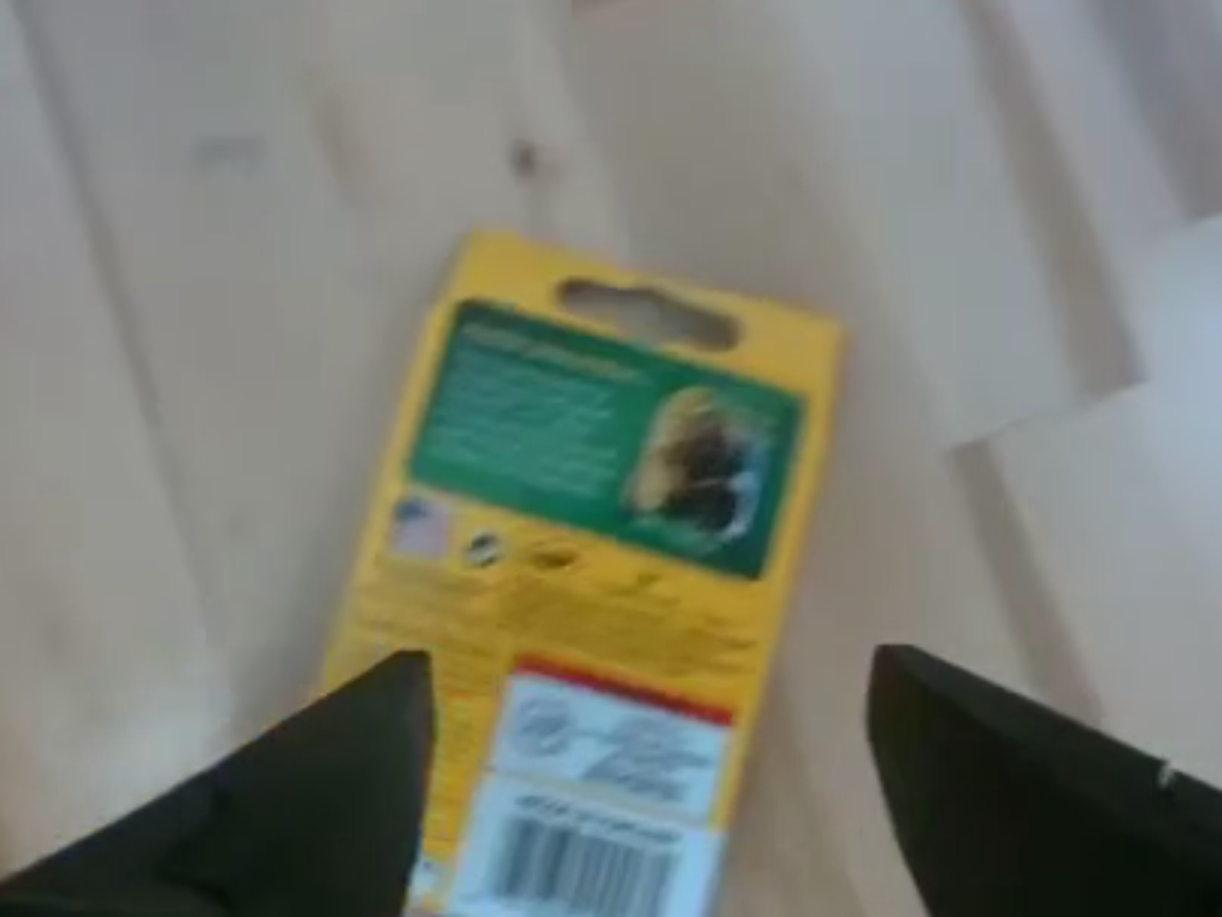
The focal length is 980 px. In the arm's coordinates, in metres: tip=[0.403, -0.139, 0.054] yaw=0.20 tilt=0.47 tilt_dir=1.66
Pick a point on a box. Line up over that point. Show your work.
Box: at (585, 585)
Where the gripper would land: (622, 675)
Offset right in the picture ≈ -0.005 m
Offset up in the picture ≈ 0.014 m
Picture right, in the arm's axes = (cos(yaw), sin(yaw)) = (cos(0.20), sin(0.20)) = (0.980, 0.199)
Picture up, in the arm's axes = (-sin(yaw), cos(yaw)) = (-0.199, 0.980)
Move = offset right × picture right + offset up × picture up = -0.005 × (0.980, 0.199) + 0.014 × (-0.199, 0.980) = (-0.008, 0.013) m
Goal = tip + move = (0.403, -0.139) + (-0.008, 0.013) = (0.395, -0.126) m
Distance to move = √((-0.008)² + 0.013²) = 0.015 m
Already lined up (within 0.02 m)? 0.015 < 0.02, so yes
